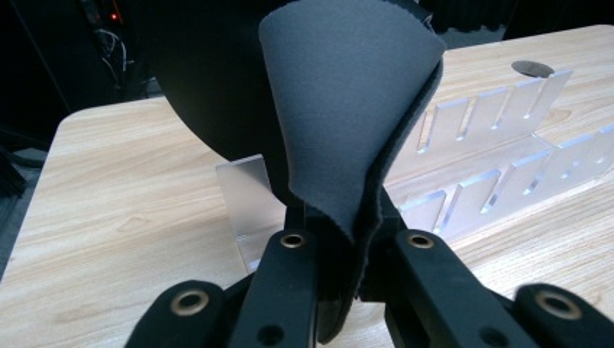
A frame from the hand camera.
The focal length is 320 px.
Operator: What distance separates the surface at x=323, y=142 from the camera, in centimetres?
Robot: 7.3cm
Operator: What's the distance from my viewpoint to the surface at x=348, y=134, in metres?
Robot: 0.072m
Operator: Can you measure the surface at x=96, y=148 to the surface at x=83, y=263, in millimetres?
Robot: 125mm
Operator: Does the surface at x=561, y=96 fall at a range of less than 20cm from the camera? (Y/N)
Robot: N
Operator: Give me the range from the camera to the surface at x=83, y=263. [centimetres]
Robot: 20.5cm
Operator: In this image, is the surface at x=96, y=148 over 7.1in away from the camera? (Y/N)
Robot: Y
